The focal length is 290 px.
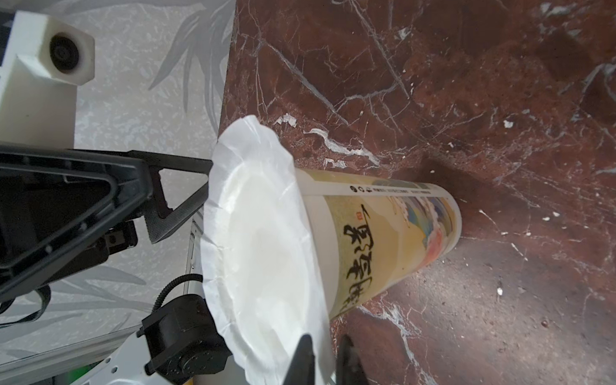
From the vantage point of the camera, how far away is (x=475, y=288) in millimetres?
225

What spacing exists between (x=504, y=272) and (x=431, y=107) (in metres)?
0.133

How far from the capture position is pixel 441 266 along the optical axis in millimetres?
245

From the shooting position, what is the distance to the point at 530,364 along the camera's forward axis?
7.86 inches

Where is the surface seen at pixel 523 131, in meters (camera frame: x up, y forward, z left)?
(0.040, 0.196, -0.151)

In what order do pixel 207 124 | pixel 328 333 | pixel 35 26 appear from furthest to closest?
1. pixel 207 124
2. pixel 35 26
3. pixel 328 333

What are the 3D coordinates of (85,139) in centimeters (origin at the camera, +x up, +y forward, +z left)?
(8.6, 51.5, 37.5)

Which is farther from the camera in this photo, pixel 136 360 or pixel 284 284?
pixel 136 360

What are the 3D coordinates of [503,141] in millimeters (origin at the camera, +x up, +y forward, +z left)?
(35, 206, -143)

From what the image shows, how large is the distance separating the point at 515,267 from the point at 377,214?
0.425 ft

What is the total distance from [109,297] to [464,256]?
0.694m

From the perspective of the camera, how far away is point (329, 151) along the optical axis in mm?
344

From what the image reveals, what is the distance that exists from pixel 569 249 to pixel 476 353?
0.332 ft

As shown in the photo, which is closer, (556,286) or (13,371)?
(556,286)

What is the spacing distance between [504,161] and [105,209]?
24.4 cm

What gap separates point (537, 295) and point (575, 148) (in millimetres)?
94

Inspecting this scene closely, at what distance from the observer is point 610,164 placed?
163 mm

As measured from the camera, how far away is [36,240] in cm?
13.5

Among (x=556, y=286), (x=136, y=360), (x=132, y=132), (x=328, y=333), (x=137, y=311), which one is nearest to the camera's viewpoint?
(x=328, y=333)

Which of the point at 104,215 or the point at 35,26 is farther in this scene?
the point at 35,26

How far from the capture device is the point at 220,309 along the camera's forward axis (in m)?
0.140

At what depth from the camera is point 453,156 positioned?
0.233 metres

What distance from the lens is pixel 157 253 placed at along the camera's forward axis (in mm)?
666
